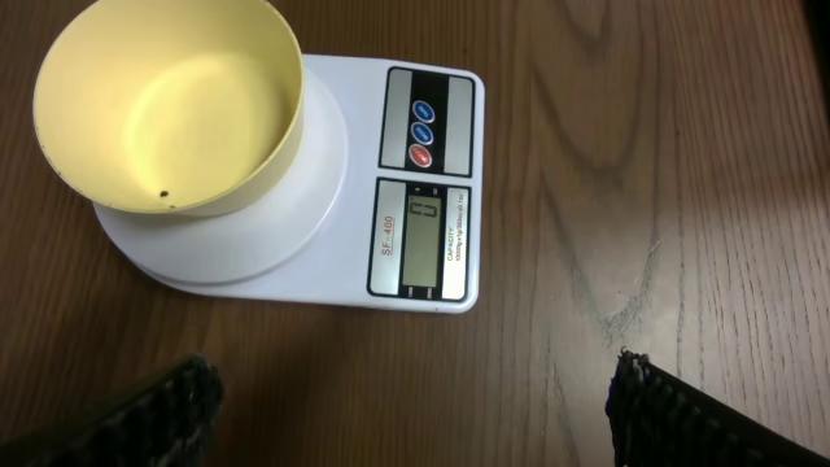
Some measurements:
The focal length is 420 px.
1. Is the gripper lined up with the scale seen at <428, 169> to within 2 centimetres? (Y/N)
Y.
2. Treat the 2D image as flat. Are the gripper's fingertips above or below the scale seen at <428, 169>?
Below.
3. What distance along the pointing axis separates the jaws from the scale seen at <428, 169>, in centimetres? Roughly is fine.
17
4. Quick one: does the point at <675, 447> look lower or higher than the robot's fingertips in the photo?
Lower.
